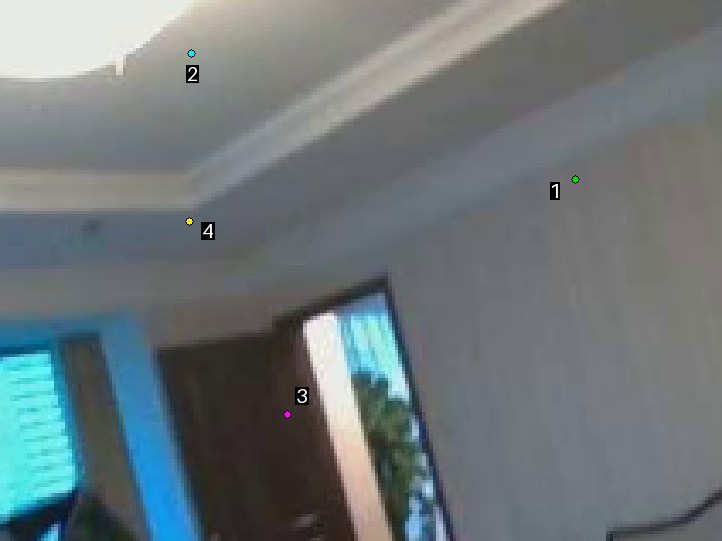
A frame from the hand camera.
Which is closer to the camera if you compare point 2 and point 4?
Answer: Point 2
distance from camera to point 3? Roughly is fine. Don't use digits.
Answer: Five hundred thirty-seven centimetres
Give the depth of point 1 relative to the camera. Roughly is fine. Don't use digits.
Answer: Four hundred fourteen centimetres
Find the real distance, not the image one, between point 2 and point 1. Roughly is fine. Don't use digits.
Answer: One hundred seventy-two centimetres
